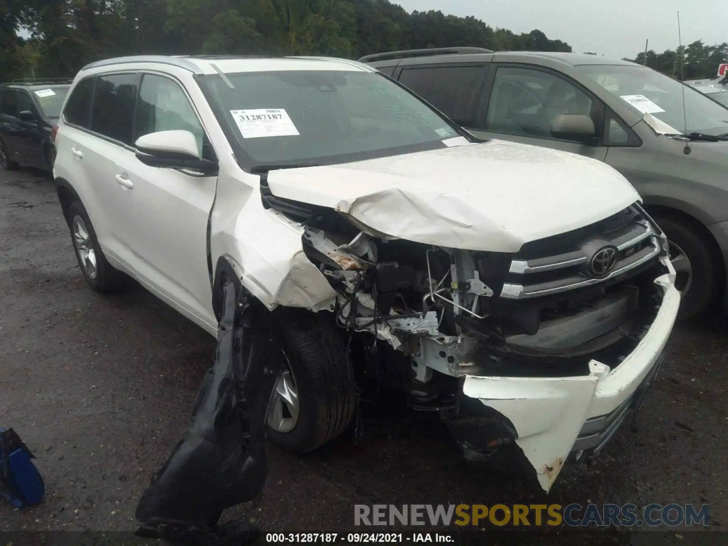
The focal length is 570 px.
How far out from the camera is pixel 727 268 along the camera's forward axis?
11.4 feet

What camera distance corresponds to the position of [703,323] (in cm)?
392

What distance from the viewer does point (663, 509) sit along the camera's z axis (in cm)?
239

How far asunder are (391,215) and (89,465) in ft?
6.29

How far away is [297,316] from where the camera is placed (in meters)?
2.39

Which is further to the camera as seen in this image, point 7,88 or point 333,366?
point 7,88

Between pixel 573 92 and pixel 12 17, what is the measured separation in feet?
88.3

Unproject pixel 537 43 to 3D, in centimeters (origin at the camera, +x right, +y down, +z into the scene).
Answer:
(1399, -1848, 4600)

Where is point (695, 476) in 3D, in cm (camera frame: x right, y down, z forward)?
(149, 91, 256)

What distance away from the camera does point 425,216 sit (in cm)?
210

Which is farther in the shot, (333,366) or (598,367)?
(333,366)

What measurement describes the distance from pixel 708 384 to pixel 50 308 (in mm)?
4651

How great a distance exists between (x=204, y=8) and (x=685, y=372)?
30.0m

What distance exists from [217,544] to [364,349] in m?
0.94

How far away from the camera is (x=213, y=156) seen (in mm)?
2791

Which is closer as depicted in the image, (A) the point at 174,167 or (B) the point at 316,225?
(B) the point at 316,225

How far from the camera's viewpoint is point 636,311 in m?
2.53

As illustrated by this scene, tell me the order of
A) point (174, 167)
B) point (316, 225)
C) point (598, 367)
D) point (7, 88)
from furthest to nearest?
point (7, 88) → point (174, 167) → point (316, 225) → point (598, 367)

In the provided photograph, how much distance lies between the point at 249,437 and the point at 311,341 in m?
0.47

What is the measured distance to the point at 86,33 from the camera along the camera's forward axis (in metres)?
26.3

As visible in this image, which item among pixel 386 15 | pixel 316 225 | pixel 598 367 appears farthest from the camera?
pixel 386 15

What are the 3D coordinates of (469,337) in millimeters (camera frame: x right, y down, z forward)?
(391, 240, 2119)

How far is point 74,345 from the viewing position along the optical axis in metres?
3.91
